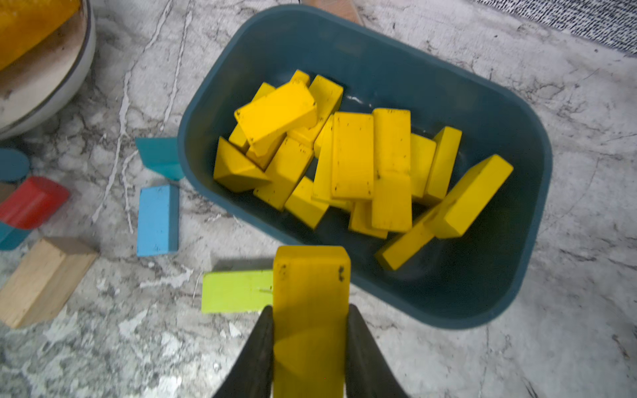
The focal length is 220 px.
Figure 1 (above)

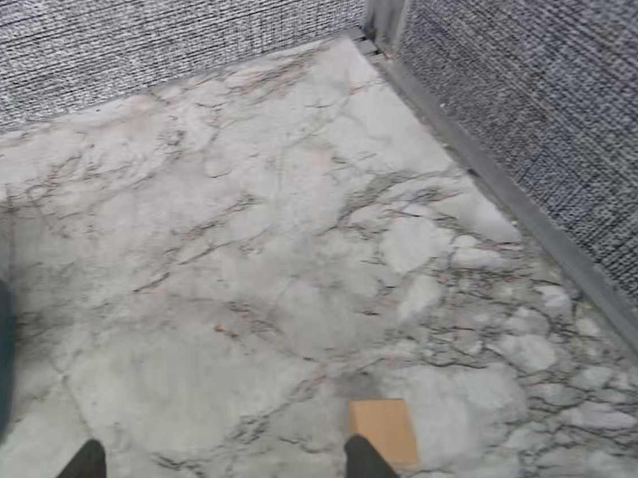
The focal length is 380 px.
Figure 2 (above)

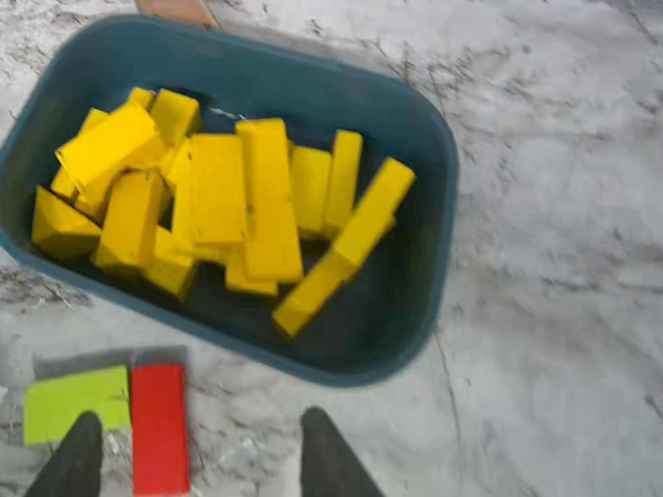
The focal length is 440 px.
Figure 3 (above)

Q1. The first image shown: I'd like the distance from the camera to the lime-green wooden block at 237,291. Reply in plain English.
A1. The z-distance from the camera to the lime-green wooden block at 237,291 is 184 mm.

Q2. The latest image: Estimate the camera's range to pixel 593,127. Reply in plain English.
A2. The range from the camera to pixel 593,127 is 367 mm.

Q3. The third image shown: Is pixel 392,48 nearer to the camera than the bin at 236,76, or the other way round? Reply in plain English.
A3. Of the bin at 236,76 and pixel 392,48, nearest the camera position is the bin at 236,76.

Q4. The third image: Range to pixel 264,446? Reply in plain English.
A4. From where the picture was taken, pixel 264,446 is about 263 mm away.

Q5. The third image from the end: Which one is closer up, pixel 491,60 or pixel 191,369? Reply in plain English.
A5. Out of pixel 491,60 and pixel 191,369, closest to the camera is pixel 191,369.

